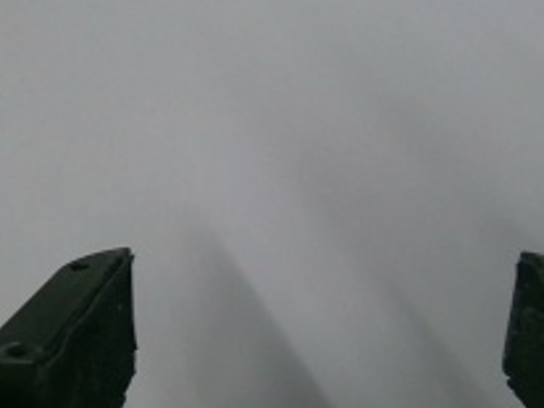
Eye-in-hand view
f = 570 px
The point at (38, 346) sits 6.5 centimetres from the camera.
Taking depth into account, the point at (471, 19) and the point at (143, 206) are 10.1 centimetres apart.
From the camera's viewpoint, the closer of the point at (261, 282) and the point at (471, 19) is the point at (261, 282).
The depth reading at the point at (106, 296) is 8.0 centimetres.
